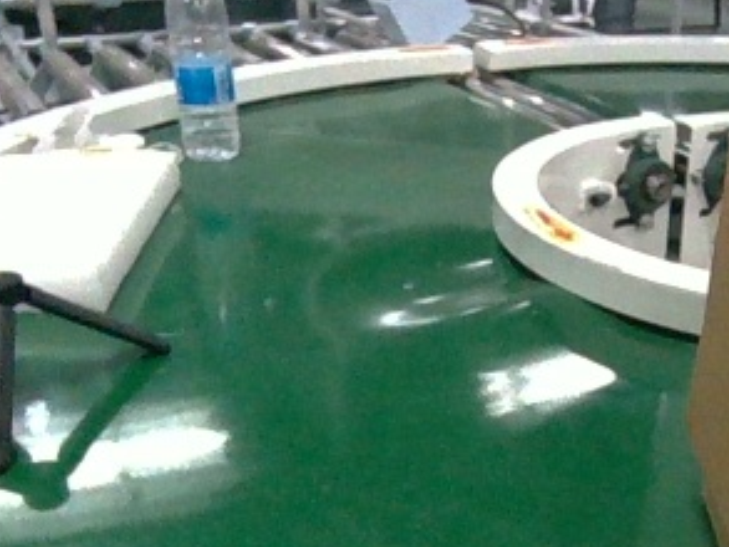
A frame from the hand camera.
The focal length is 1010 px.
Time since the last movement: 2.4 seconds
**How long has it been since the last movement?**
It has been 2.4 seconds since the last movement.

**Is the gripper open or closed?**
Can't tell, no gripper clearly visible

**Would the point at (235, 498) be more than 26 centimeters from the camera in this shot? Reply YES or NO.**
YES.

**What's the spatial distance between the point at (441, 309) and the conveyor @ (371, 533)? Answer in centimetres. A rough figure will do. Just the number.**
28

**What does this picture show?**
A shiny green curved conveyor surface with white edges, with a clear plastic bottle with a blue label, a white slab and a thin black object on the left, and part of a brown object at the right edge.

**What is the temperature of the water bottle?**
I can't tell its temperature from the photo.

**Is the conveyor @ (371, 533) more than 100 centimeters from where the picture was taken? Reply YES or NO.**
NO.

